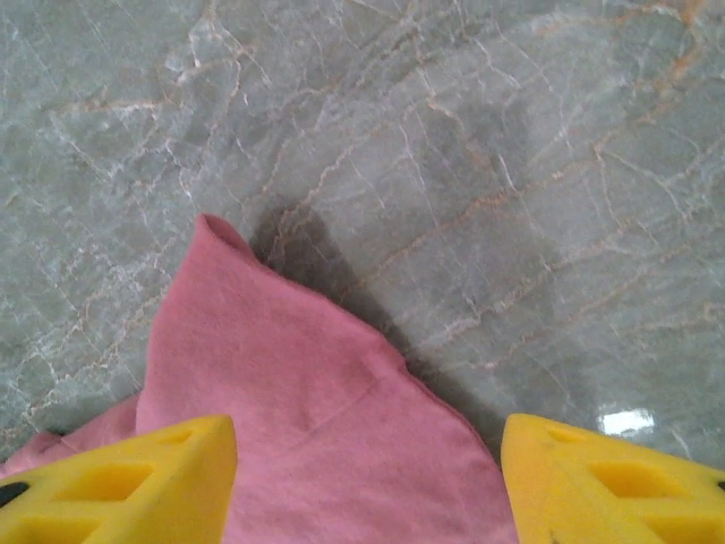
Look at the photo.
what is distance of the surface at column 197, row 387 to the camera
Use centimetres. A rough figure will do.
16 centimetres
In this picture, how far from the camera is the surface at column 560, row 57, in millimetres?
121 millimetres
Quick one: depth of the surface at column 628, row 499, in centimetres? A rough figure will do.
6 centimetres
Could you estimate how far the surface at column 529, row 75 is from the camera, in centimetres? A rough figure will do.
12 centimetres
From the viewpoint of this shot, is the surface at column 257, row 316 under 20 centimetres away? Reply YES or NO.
YES
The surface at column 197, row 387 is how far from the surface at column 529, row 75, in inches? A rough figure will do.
6 inches
